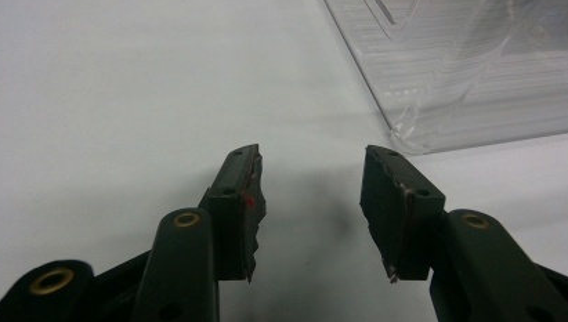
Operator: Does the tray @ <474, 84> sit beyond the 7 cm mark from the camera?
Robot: Yes.
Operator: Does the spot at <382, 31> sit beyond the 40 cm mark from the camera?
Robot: No.
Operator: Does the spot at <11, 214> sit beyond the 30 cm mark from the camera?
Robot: No.
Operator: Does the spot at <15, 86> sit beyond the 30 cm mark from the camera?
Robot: No.
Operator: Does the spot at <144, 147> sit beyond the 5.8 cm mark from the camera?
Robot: Yes.
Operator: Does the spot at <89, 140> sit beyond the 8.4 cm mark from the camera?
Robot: Yes.
